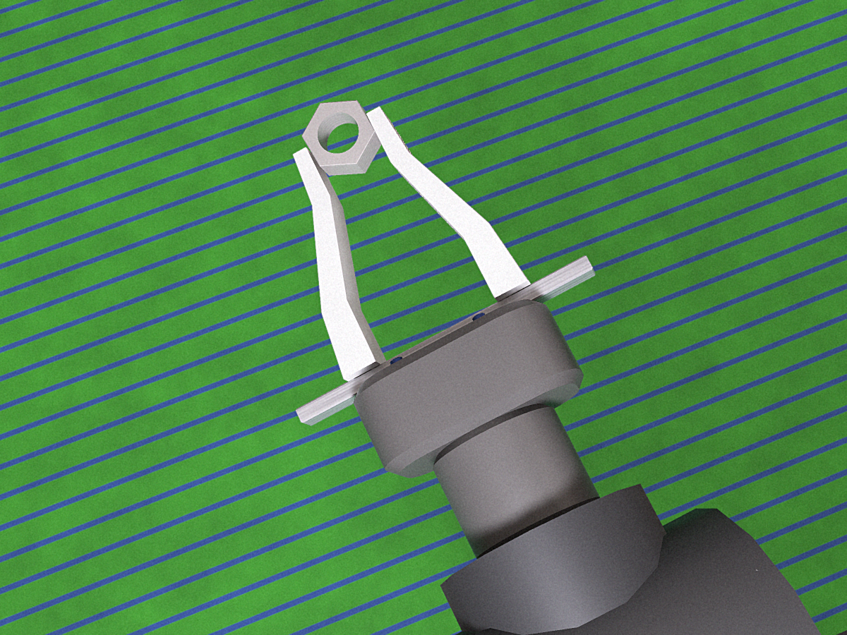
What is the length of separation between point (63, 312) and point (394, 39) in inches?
19.60

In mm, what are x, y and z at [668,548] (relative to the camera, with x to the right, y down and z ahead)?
(84, 79, 486)

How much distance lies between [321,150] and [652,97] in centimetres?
116.3

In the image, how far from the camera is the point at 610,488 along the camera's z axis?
58.97 inches

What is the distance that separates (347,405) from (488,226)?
0.087m

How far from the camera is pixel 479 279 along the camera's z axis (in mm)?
1575

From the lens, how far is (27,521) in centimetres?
147.6

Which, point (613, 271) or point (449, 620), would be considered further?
point (613, 271)

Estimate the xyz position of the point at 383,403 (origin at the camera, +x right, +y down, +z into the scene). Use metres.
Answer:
(-0.014, 0.031, 0.509)

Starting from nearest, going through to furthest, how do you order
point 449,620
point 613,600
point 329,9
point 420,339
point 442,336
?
point 613,600 < point 442,336 < point 449,620 < point 420,339 < point 329,9

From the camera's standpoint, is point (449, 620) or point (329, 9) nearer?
point (449, 620)

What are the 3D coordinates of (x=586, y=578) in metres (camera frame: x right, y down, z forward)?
(0.054, 0.086, 0.469)

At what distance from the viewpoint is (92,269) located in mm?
1571

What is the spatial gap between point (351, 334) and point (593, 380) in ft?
3.387

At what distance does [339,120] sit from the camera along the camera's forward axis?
0.560 metres

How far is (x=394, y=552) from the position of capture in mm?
1471

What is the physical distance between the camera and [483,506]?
0.497 meters

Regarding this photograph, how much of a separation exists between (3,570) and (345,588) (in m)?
0.352

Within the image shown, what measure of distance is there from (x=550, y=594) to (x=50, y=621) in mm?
1082

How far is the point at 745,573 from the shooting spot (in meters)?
0.466

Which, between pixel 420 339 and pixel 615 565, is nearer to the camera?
pixel 615 565

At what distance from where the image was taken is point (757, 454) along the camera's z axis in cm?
151.3

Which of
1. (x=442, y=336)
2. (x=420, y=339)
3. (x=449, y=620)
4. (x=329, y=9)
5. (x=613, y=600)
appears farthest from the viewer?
(x=329, y=9)
